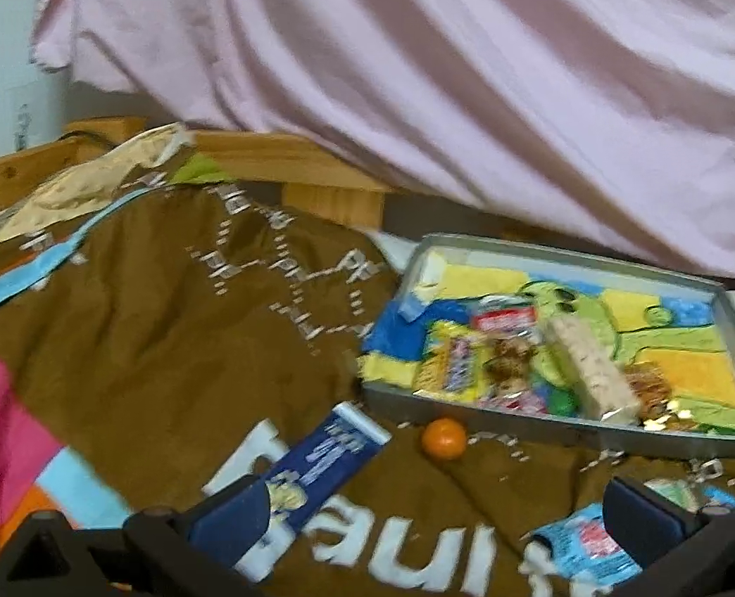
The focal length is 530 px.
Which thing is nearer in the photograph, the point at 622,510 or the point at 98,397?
the point at 622,510

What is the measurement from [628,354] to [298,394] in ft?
1.04

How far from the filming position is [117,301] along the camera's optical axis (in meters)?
0.34

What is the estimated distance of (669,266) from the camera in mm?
552

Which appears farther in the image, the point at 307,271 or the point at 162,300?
the point at 307,271

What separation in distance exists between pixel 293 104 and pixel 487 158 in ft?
0.76

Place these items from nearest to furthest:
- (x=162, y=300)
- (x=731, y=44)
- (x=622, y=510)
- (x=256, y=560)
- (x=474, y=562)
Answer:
1. (x=622, y=510)
2. (x=256, y=560)
3. (x=474, y=562)
4. (x=162, y=300)
5. (x=731, y=44)

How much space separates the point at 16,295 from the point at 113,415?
0.366ft

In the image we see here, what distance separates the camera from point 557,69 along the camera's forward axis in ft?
1.77

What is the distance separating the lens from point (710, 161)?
0.54 m

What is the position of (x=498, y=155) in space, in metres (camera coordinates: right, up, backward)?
(0.140, 0.160, -0.549)

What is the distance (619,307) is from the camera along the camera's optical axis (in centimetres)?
52.4

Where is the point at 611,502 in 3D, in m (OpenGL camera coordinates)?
(0.062, -0.052, -0.116)

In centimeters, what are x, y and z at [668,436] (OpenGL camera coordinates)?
(22.8, -10.2, -34.0)

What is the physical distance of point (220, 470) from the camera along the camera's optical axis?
271 mm

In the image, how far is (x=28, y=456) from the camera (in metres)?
0.22

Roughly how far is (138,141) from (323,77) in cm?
21.7

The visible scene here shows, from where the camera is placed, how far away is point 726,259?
1.743ft

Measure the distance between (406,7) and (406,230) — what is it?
0.874 feet

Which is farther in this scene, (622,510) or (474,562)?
(474,562)

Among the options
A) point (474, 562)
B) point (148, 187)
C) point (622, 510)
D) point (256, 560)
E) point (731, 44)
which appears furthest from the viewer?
point (731, 44)

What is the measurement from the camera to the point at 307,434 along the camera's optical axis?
34.1 cm

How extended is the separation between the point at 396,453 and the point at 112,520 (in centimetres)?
21.1
